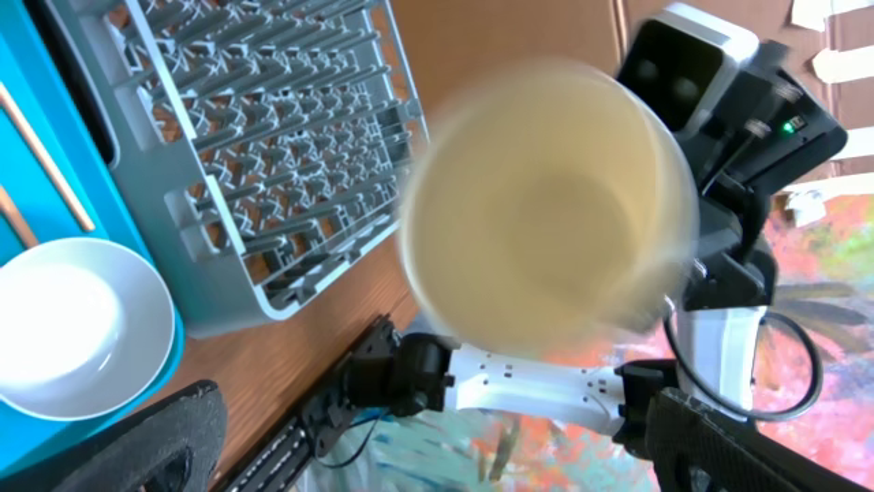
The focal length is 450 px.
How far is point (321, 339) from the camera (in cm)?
57.4
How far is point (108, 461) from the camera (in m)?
0.06
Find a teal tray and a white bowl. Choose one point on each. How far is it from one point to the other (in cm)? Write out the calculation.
Teal tray: pixel (34, 438), depth ≈ 29.5 cm
White bowl: pixel (86, 302), depth ≈ 32.8 cm
Gap in the image plane ≈ 8.7 cm
Depth gap = 32.8 - 29.5 = 3.3 cm
Total distance = √(gap in the image plane² + depth gap²) = √(8.7² + 3.3²) = 9.3 cm
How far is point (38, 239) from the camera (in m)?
0.32
